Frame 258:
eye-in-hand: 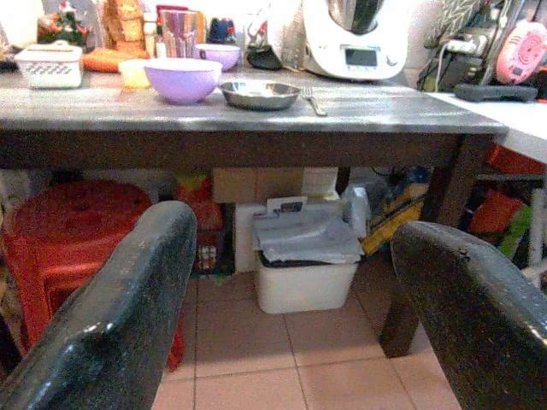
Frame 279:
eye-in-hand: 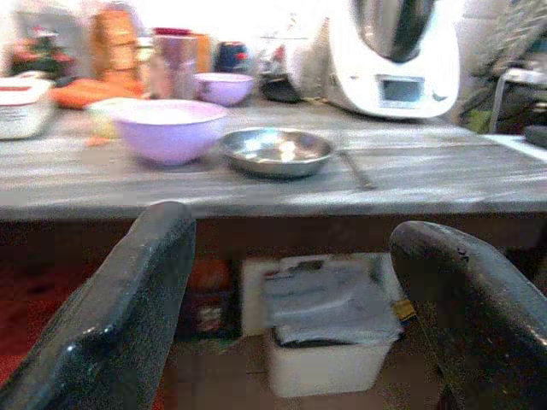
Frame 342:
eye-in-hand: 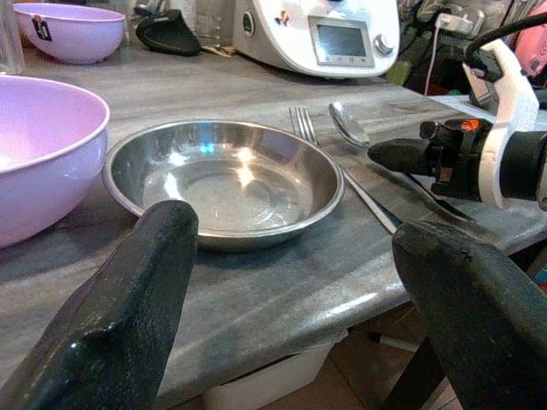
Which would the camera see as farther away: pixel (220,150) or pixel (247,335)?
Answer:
Pixel (220,150)
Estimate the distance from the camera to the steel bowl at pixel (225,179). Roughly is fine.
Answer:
0.27 meters
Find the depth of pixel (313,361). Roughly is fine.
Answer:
0.83 meters
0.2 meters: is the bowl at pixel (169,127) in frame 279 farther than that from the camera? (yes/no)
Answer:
Yes
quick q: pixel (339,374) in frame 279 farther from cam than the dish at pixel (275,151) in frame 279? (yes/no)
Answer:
Yes
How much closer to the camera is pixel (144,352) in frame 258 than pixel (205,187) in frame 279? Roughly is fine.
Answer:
0.33 meters
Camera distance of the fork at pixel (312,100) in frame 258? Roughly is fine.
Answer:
0.70 meters
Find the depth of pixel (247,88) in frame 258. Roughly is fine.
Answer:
0.70 meters
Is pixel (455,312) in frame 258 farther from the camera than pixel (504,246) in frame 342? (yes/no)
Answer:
No
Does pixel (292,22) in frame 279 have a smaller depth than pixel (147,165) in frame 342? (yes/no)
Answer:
No
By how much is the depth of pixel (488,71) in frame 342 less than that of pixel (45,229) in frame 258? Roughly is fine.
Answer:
0.49 meters
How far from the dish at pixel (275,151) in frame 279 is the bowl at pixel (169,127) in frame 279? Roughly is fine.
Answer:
0.16 meters
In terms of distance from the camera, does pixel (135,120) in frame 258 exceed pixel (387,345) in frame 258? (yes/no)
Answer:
No
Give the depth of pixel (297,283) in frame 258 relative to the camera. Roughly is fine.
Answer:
1.08 meters
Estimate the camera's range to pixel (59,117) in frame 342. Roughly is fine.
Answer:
0.23 meters
